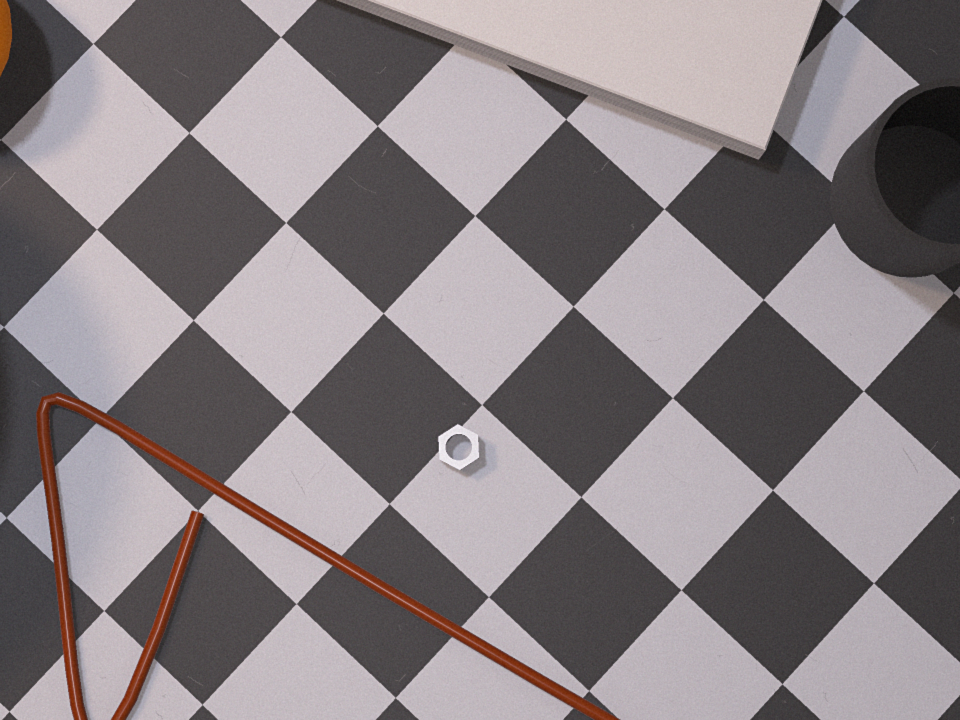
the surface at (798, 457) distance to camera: 76.6 cm
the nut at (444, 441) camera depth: 75.8 cm
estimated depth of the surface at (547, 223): 77.4 cm
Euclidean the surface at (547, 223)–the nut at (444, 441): 10.0 cm
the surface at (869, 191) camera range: 70.2 cm
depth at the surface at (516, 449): 76.6 cm
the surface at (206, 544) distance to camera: 76.4 cm
